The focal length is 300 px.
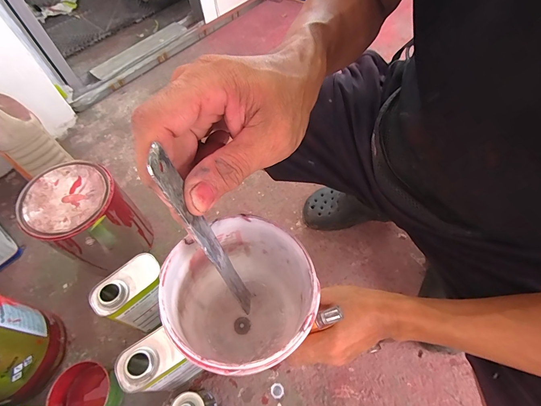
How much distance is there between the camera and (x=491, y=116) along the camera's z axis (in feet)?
0.788

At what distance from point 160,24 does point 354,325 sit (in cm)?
130.3

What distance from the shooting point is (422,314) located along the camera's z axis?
321 millimetres

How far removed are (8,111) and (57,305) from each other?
43.5 cm

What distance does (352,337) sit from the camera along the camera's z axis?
1.065 feet

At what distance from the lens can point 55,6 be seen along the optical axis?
4.143 ft

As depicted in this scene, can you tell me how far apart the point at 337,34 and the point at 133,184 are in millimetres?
696

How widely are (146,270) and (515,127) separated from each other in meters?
0.505

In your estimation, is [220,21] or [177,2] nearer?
[220,21]

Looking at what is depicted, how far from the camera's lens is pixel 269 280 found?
282mm

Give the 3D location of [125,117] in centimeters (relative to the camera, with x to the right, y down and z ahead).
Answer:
(-45.1, -26.6, 94.2)

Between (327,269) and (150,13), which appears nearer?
(327,269)

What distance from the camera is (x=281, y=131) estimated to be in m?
0.179

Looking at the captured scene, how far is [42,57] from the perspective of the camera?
826 millimetres

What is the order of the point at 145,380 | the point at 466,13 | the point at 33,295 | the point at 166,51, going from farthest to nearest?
the point at 166,51 > the point at 33,295 > the point at 145,380 > the point at 466,13

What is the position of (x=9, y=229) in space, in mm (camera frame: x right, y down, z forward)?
(-639, 65, 741)

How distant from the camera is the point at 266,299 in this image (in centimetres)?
28.5

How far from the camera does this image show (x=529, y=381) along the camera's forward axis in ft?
1.003

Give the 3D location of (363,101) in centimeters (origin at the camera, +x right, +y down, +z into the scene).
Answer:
(14.3, -15.6, 46.5)

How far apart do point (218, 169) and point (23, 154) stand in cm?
71.5

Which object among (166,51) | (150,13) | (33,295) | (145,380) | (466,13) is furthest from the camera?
(150,13)

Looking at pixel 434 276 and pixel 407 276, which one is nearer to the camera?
pixel 434 276

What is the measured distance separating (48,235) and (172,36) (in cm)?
89.4
